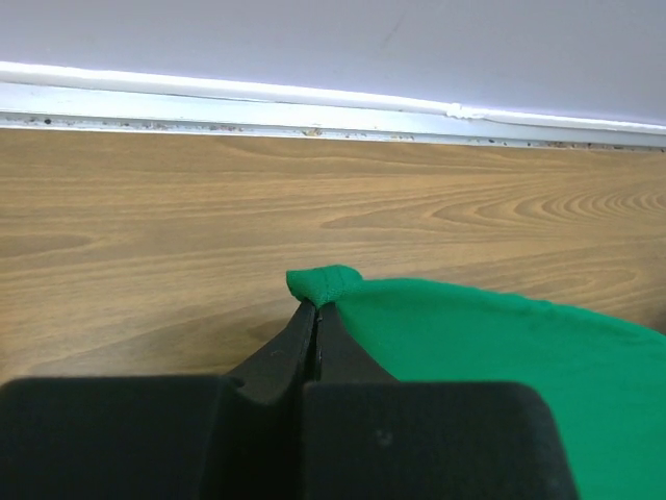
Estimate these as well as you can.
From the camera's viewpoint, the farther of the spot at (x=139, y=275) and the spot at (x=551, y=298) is the spot at (x=551, y=298).
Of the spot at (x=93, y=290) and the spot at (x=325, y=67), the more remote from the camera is the spot at (x=325, y=67).
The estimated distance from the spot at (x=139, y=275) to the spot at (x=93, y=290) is 26 mm.
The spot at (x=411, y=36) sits 297 mm from the camera.
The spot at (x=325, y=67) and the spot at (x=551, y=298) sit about 275 mm from each other.
